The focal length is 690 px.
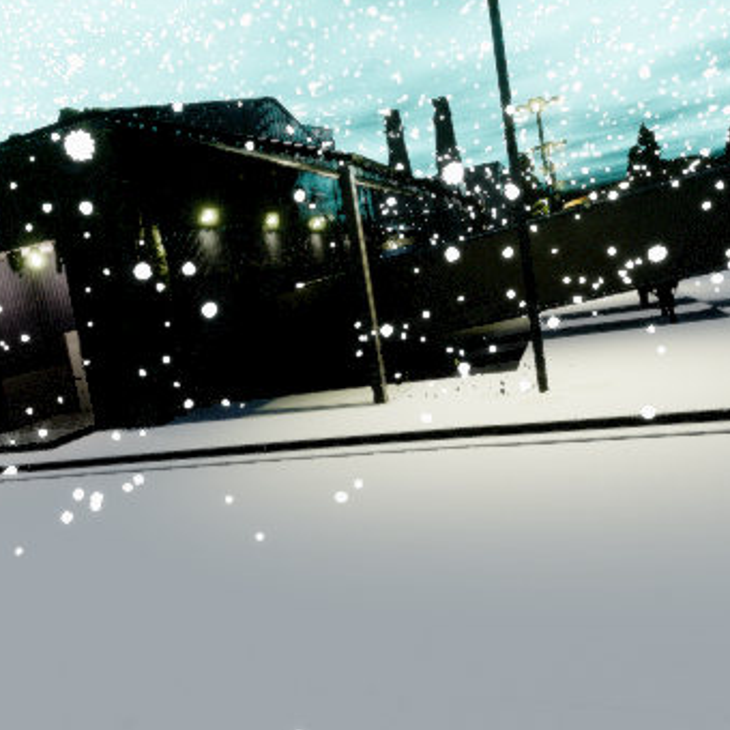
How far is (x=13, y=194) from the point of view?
17.1 metres

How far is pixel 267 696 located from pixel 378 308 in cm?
1881

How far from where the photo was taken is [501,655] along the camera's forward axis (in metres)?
5.60

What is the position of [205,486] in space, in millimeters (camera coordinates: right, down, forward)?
(-2826, 2109, 11599)

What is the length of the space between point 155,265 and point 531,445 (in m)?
10.8

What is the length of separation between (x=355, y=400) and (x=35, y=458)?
7.60 m

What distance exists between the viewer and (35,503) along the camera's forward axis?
12.0 metres

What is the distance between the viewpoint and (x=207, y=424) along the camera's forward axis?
1613 cm

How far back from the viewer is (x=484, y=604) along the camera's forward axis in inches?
254

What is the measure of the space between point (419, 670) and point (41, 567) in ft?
18.7

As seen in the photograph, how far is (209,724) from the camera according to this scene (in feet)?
16.3

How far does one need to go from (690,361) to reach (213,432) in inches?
395

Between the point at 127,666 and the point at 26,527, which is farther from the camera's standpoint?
the point at 26,527

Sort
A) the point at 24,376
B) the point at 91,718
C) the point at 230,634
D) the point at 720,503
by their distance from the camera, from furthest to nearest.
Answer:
the point at 24,376
the point at 720,503
the point at 230,634
the point at 91,718

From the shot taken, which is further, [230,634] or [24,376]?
[24,376]

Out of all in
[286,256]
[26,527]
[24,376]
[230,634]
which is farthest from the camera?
[286,256]

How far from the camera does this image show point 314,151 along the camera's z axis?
14718mm

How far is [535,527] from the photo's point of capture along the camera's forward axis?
26.6 ft

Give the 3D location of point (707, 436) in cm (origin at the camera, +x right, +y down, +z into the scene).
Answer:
(480, 104, 1079)

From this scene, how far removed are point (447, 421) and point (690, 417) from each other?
3721 mm

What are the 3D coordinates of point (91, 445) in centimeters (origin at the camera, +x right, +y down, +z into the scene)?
(-656, 193, 1552)

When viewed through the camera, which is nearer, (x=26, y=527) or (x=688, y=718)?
(x=688, y=718)

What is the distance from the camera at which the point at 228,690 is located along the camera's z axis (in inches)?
213
